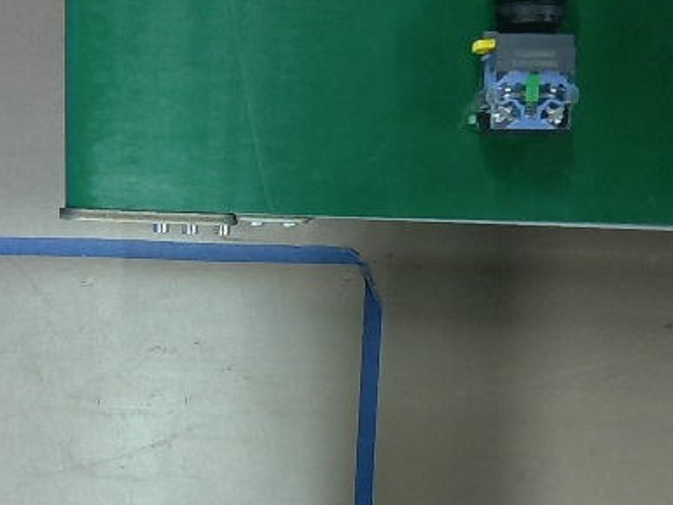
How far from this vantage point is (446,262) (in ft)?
1.460

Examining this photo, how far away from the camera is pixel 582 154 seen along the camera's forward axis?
0.372 metres

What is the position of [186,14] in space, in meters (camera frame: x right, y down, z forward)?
(-0.066, -0.104, 0.362)

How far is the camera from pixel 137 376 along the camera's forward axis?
44.2cm

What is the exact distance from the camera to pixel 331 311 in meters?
0.444

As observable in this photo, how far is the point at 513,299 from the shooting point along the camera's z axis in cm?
44.8

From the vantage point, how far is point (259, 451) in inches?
17.59

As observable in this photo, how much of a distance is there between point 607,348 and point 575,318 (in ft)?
0.080

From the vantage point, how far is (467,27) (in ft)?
1.207

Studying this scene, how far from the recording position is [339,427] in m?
0.448

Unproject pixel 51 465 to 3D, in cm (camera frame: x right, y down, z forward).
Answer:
(-16.1, 12.1, 44.2)

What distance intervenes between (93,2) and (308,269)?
171mm

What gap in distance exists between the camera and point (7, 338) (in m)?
0.437

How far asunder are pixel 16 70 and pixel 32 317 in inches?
5.20

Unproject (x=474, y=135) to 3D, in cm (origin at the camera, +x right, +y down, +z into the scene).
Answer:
(6.1, -5.1, 37.0)

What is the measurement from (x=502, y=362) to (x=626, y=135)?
0.140 meters

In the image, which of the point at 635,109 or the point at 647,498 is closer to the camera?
the point at 635,109

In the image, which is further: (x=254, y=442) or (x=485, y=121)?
(x=254, y=442)

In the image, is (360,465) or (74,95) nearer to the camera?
(74,95)

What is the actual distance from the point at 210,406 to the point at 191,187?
13.9 centimetres

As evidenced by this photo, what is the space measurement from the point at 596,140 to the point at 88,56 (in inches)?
8.98
